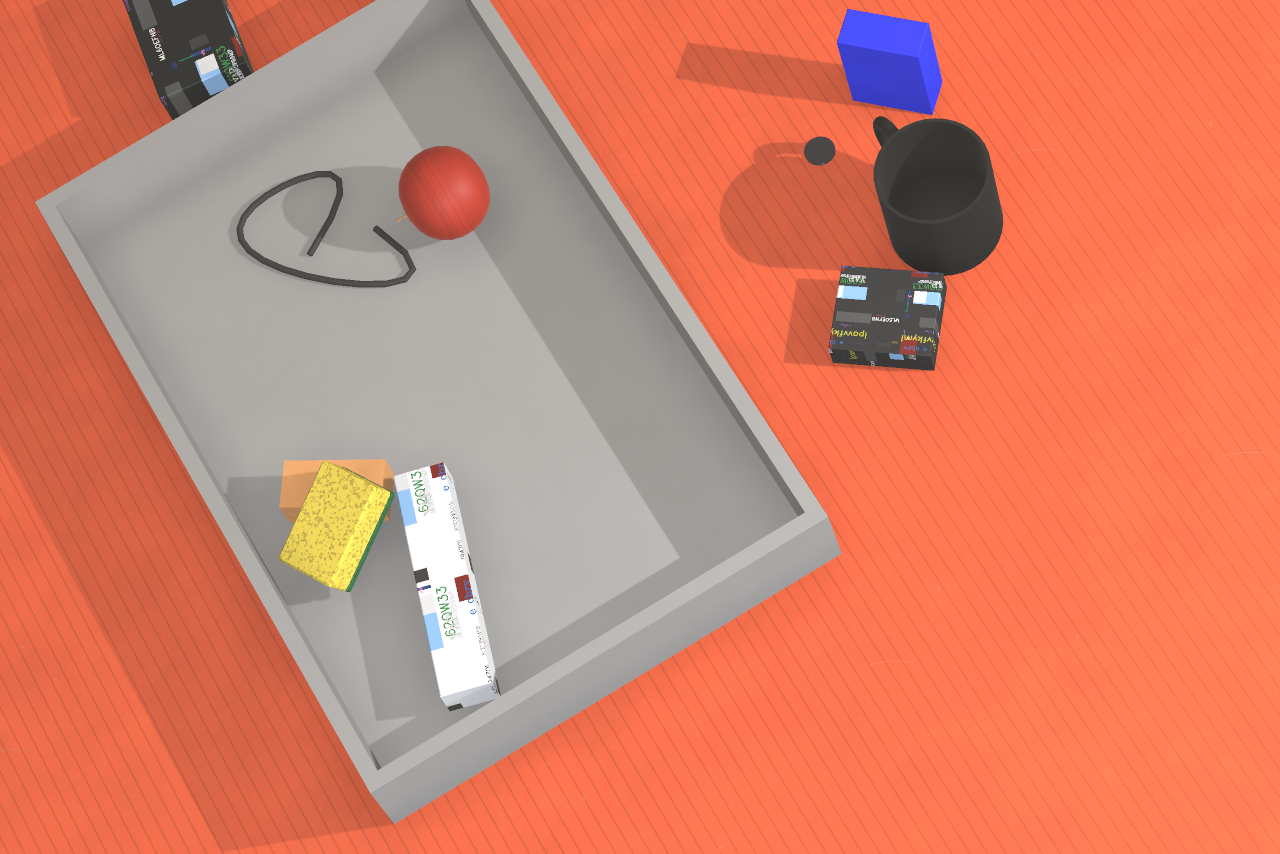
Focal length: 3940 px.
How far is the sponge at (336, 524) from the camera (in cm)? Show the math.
True size ≈ 8.6 cm
Edges: (313, 577), (359, 476)
Size in pixels = sqrt((359 - 313)^2 + (577 - 476)^2) = 111 px
Distance = focal length * true size / size in pixels = 3940 * 8.6 / 111 = 305.3 cm
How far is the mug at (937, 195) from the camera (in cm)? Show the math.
True size ≈ 12.5 cm
Edges: (920, 120), (955, 274)
Size in pixels = sqrt((955 - 920)^2 + (274 - 120)^2) = 158 px
Distance = focal length * true size / size in pixels = 3940 * 12.5 / 158 = 311.7 cm
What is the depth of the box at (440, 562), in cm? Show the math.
True size ≈ 19.6 cm
Edges: (420, 468), (472, 704)
Size in pixels = sqrt((472 - 420)^2 + (704 - 468)^2) = 242 px
Distance = focal length * true size / size in pixels = 3940 * 19.6 / 242 = 319.1 cm
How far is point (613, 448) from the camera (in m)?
3.095
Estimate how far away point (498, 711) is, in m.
2.945
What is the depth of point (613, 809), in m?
2.977
